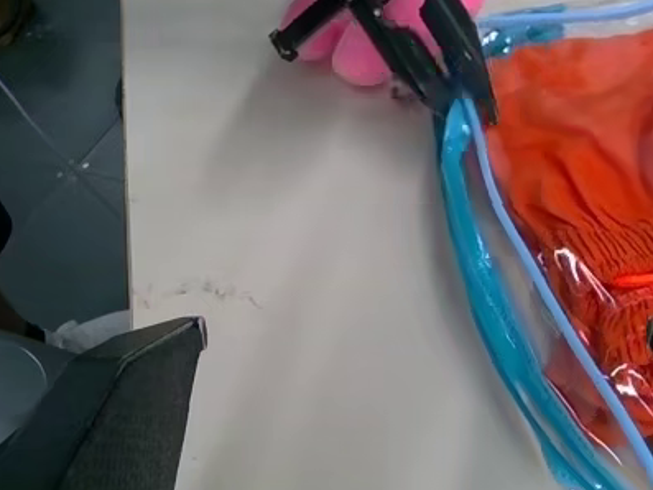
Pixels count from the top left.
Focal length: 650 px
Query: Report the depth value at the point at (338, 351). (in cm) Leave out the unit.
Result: 24.7
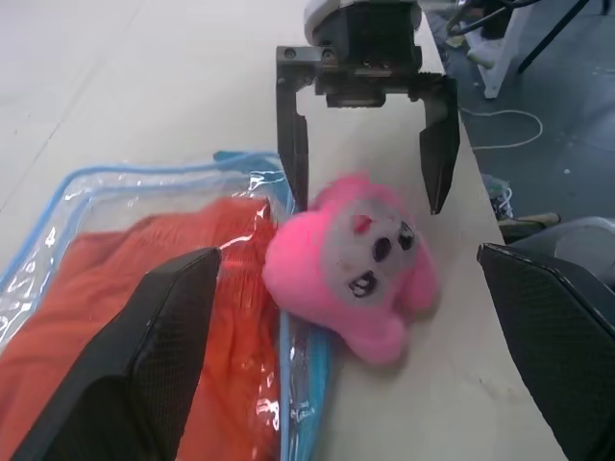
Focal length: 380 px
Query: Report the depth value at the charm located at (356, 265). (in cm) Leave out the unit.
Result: 17.9
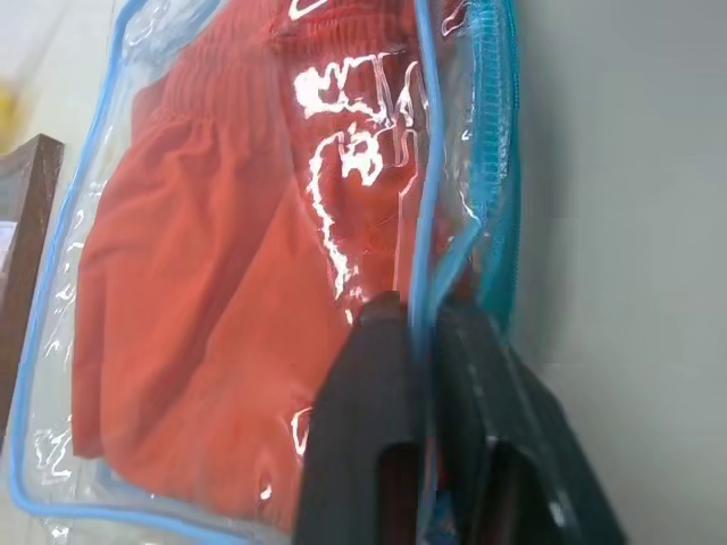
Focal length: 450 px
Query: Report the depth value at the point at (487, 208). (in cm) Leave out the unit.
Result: 9.4
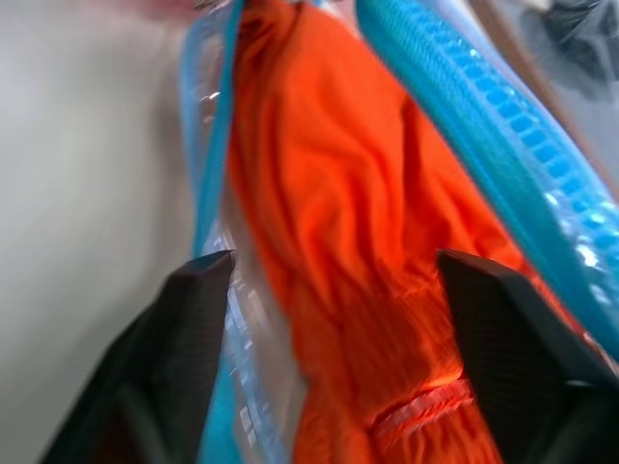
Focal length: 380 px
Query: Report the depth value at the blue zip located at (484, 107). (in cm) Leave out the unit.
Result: 7.4
